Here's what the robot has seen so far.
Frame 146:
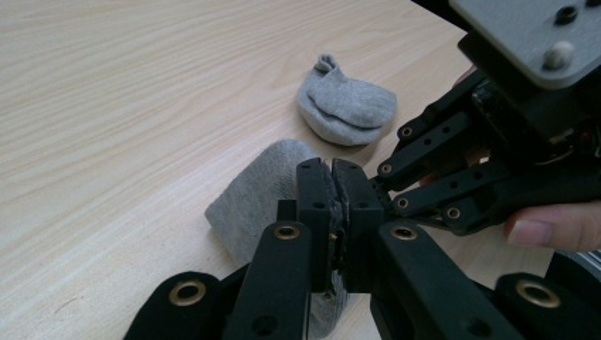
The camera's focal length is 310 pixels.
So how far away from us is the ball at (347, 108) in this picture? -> 24.2 centimeters or so.
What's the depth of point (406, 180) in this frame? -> 15.8 centimeters.
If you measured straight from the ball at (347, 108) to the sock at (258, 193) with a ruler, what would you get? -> roughly 14.7 centimeters
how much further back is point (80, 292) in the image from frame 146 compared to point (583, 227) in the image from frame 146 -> The gap is 4.0 centimeters.
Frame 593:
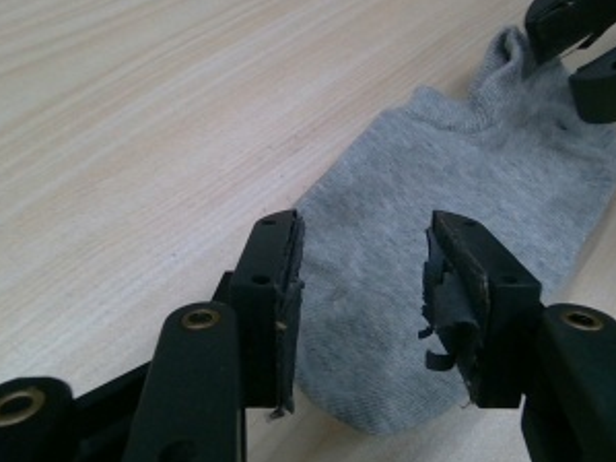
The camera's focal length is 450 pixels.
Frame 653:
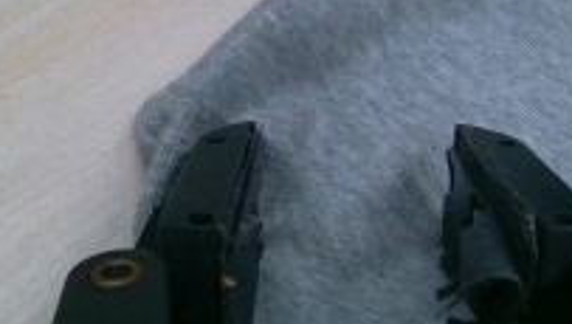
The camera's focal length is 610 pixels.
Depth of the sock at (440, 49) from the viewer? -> About 12.1 centimeters from the camera.
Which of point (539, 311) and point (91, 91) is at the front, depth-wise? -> I'd say point (539, 311).
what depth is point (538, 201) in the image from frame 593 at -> I'd estimate 16.6 centimeters.
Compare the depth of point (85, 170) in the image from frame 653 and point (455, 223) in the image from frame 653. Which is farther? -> The more distant is point (85, 170) in the image from frame 653.
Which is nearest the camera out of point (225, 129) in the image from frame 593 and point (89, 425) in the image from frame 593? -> Point (89, 425) in the image from frame 593 is nearer.
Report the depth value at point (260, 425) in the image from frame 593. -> About 12.4 centimeters from the camera.
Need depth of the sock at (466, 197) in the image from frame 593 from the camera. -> Roughly 16.5 centimeters from the viewpoint.
